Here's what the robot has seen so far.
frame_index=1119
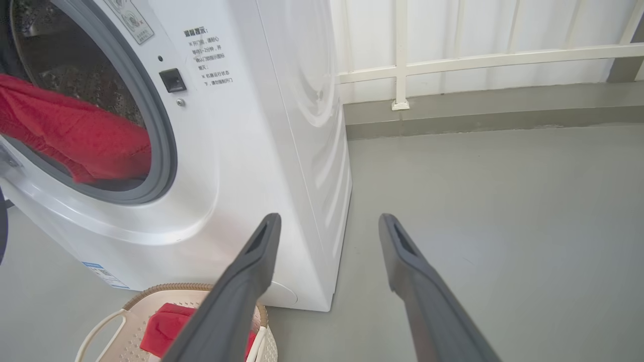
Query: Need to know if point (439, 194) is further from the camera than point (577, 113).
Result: no
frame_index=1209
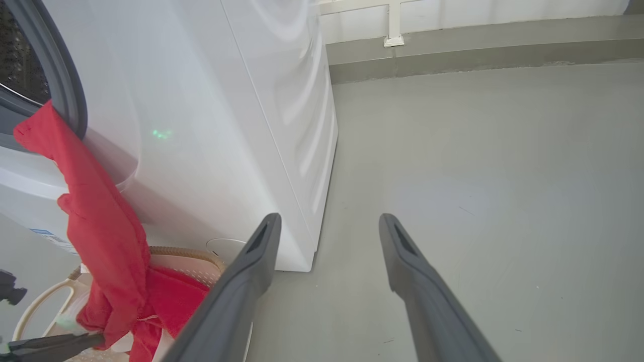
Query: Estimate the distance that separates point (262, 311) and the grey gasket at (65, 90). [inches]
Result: 14.3 in
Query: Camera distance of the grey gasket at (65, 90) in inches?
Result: 8.5 in
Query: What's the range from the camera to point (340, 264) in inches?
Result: 16.3 in
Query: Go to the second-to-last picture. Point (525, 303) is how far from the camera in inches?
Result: 16.3 in
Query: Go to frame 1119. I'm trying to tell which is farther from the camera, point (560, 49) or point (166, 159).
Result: point (560, 49)
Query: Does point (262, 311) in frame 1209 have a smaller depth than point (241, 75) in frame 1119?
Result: no
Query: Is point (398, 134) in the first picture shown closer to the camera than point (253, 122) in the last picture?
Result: no
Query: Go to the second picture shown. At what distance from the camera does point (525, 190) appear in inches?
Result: 17.7 in
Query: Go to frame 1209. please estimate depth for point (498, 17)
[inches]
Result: 33.4 in
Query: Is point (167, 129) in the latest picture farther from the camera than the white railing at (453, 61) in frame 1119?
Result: no
